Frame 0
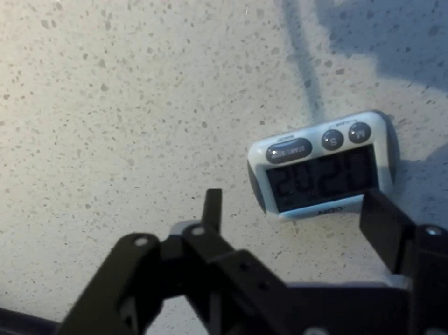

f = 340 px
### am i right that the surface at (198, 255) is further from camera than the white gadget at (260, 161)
no

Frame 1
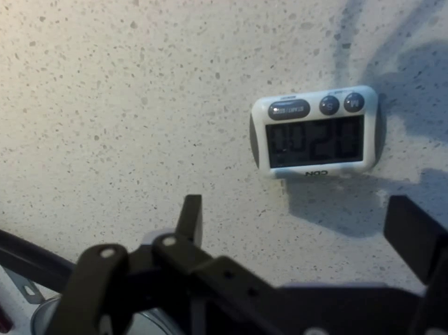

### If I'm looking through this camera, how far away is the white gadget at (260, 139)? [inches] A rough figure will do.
approx. 9 inches

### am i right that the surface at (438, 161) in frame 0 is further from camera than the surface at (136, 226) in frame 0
no

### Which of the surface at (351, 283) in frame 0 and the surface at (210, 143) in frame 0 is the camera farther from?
the surface at (351, 283) in frame 0

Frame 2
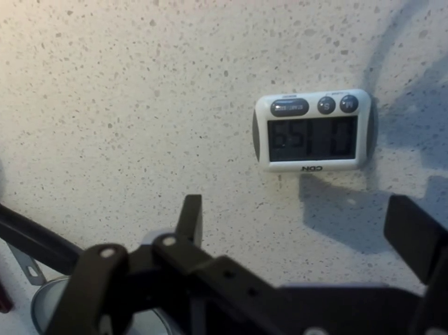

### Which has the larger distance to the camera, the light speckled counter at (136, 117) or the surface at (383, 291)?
the light speckled counter at (136, 117)

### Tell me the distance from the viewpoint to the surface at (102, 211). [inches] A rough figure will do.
approx. 13 inches

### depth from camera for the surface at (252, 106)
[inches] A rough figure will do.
approx. 10 inches

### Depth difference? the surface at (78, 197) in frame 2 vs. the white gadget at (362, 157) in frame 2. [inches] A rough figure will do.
approx. 3 inches

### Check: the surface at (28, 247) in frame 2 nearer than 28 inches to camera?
yes

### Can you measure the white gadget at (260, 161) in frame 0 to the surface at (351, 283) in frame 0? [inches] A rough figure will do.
approx. 6 inches

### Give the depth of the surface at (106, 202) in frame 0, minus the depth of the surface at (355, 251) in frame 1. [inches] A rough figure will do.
-2 inches

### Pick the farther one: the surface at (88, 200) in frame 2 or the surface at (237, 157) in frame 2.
the surface at (88, 200) in frame 2

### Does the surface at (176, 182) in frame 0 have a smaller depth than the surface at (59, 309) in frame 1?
no

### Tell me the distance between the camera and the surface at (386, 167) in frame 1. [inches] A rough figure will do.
approx. 10 inches

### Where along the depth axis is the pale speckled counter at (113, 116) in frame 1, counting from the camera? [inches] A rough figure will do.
approx. 10 inches

